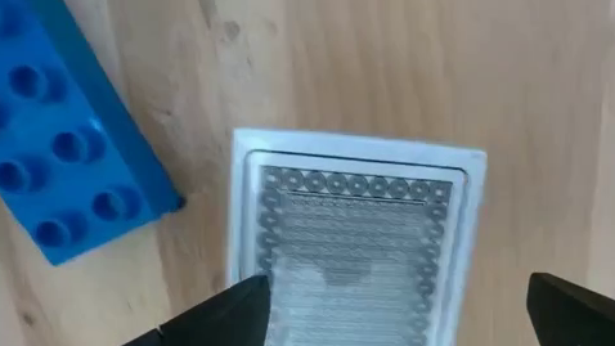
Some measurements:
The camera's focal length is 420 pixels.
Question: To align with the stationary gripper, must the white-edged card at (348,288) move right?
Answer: Yes.

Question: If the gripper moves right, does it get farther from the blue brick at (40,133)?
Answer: Yes.

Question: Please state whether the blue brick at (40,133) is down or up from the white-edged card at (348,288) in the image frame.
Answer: up

